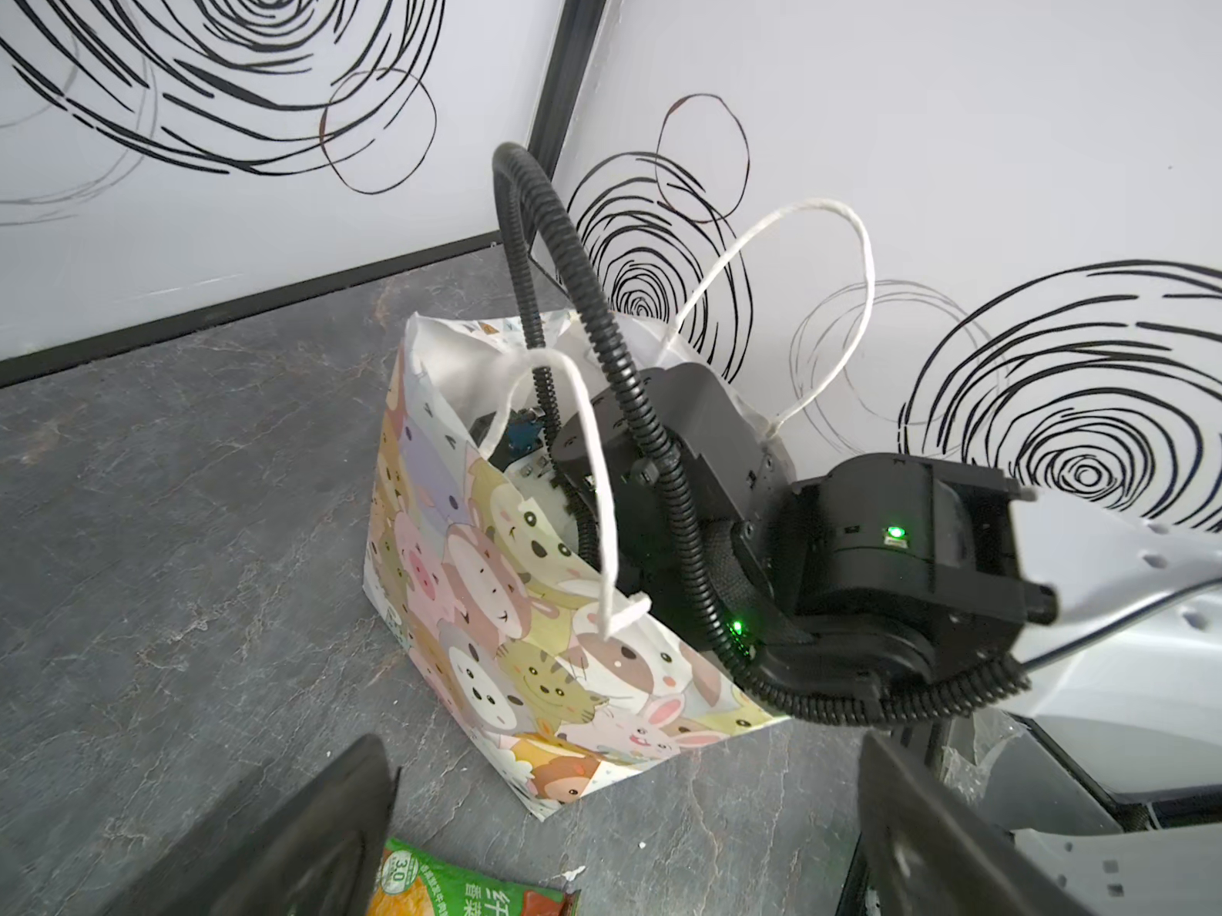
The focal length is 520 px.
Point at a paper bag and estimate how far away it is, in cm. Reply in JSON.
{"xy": [578, 709], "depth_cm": 23.8}
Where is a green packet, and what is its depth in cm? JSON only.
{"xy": [424, 885], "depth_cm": 29.8}
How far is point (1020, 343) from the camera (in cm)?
46.6
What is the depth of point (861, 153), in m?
0.479
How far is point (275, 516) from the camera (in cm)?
40.2
